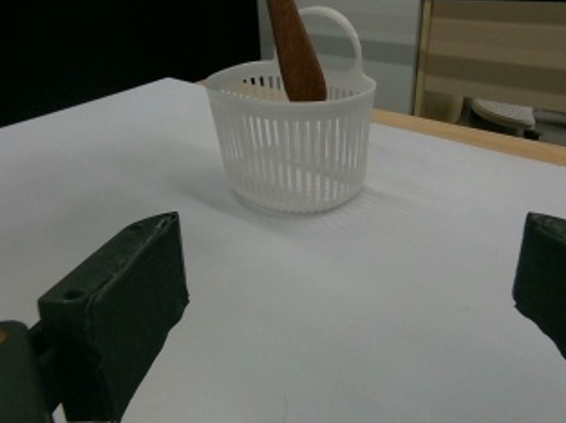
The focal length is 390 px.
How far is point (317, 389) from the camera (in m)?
0.193
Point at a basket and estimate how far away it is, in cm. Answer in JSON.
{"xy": [292, 143], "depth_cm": 28.0}
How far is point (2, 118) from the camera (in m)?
0.884
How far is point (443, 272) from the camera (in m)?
0.258
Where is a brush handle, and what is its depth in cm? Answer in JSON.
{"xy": [297, 56], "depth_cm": 29.4}
